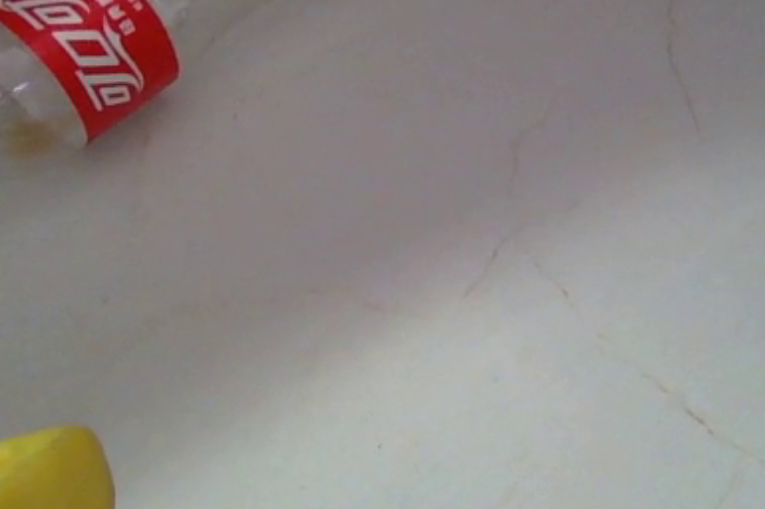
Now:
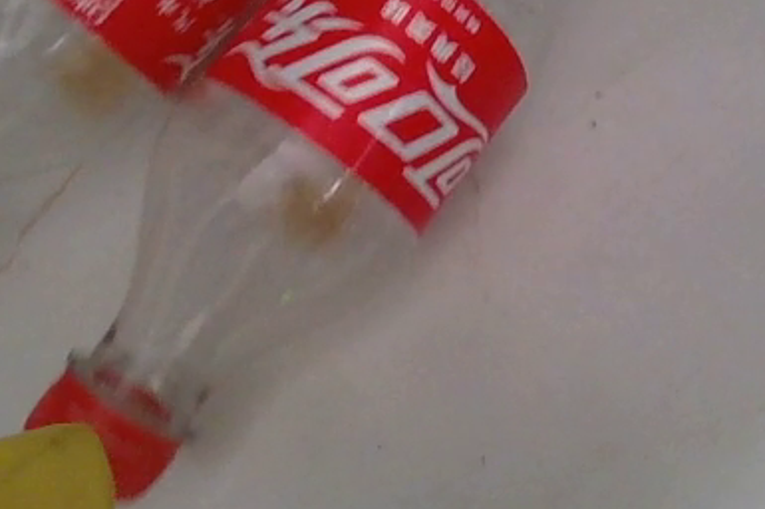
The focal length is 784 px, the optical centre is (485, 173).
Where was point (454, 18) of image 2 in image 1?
[126, 0]
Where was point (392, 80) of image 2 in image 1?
[79, 19]
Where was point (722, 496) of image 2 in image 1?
[270, 341]
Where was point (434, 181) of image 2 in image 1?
[97, 89]
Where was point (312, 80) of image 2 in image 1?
[29, 10]
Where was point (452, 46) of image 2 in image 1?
[121, 13]
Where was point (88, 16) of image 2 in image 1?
out of view
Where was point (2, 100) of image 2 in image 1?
out of view
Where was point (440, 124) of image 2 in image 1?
[106, 53]
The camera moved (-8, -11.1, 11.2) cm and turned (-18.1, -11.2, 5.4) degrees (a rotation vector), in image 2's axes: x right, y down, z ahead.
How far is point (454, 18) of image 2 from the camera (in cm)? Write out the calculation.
Match in image 1: (126, 0)
Lens distortion: small
Without the rotation = (126, 0) rotated by (18.1, 11.2, -5.4) degrees = (241, -234)
Shift in y = -234 - 18 = -252 px
Pixels from centre = -234 - 173 = -407 px
Depth = (focal length * move down - pixels from centre * move ahead) / shift = (784 * (-11.1) - (-407) * 11.2) / (-252) = (-8702.4 - (-4558.4)) / (-252) = -4144 / (-252) = 16.4 cm
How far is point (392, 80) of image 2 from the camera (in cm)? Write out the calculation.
Match in image 1: (79, 19)
Lens distortion: small
Without the rotation = (79, 19) rotated by (18.1, 11.2, -5.4) degrees = (202, -204)
Shift in y = -204 - 80 = -284 px
Pixels from centre = -204 - 173 = -377 px
Depth = (focal length * move down - pixels from centre * move ahead) / shift = (784 * (-11.1) - (-377) * 11.2) / (-284) = (-8702.4 - (-4222.4)) / (-284) = -4480 / (-284) = 15.8 cm
